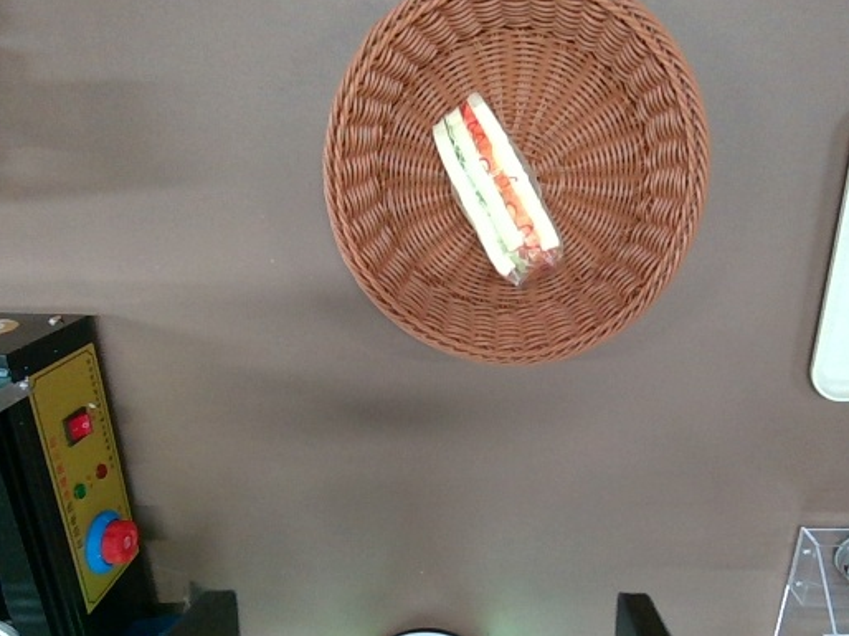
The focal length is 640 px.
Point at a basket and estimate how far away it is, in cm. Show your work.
Location: (393, 271)
Endpoints: (324, 177), (707, 177)
Size in the image = 707 - 324 = 383 px
Physical size ≈ 29.1 cm
Distance from the camera = focal length * physical size / size in the image = 640 * 29.1 / 383 = 48.6 cm
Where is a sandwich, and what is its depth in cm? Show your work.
Location: (498, 187)
Endpoints: (461, 206), (529, 173)
Size in the image = sqrt((529 - 461)^2 + (206 - 173)^2) = 76 px
Physical size ≈ 5.4 cm
Distance from the camera = focal length * physical size / size in the image = 640 * 5.4 / 76 = 45.5 cm
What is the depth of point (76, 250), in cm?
56.2
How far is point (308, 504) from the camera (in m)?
0.664
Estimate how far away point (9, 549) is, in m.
0.525
